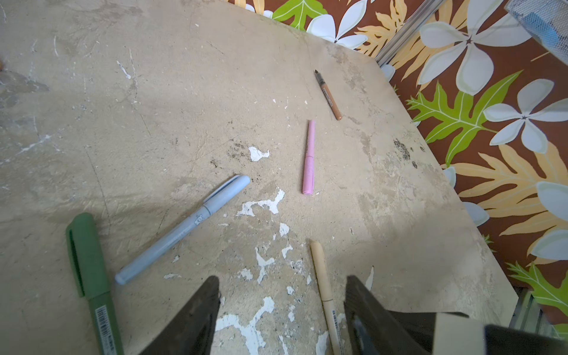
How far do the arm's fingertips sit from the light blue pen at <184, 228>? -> I'd put it at 4.8 inches.
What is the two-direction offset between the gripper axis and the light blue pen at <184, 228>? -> The sideways and vertical offset from the gripper's axis to the light blue pen at <184, 228> is 3.4 inches to the left and 1.3 inches down.
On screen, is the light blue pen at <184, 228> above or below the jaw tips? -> The light blue pen at <184, 228> appears above the jaw tips in the picture.
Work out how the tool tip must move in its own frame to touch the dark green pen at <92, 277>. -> Go 5.2 inches to the left, 1.3 inches down and 1.4 inches forward.
